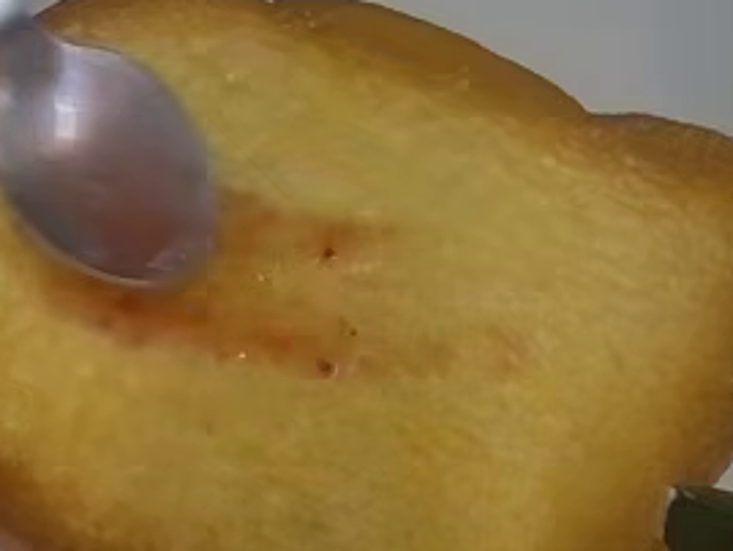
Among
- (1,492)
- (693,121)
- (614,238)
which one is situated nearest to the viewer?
(1,492)

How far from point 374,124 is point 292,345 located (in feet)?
0.137

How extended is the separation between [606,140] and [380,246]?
0.038 m

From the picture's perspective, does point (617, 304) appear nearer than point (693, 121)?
Yes

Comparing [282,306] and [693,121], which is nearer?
[282,306]

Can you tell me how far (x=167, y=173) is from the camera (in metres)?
0.150

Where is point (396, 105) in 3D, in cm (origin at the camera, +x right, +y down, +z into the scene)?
(0.4, -2.6, 17.5)

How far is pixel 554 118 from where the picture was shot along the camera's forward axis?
0.173m

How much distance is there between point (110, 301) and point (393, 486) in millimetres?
49

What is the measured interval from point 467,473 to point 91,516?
1.90 inches

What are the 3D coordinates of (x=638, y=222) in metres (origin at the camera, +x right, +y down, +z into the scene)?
(0.038, -0.007, 0.162)

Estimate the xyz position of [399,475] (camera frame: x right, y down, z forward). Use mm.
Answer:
(4, 26, 137)

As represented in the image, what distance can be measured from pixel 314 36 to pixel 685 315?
0.244 ft

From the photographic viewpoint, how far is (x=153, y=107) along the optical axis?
0.497 feet

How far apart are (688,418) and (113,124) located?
0.084 meters

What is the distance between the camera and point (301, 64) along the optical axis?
0.180 m

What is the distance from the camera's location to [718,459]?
0.461 ft

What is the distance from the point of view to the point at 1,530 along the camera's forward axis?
0.134m

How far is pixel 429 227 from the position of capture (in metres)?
0.161

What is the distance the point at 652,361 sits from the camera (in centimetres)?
14.8

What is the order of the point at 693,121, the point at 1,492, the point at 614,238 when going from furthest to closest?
the point at 693,121 → the point at 614,238 → the point at 1,492

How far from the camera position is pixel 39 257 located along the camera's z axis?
0.515ft
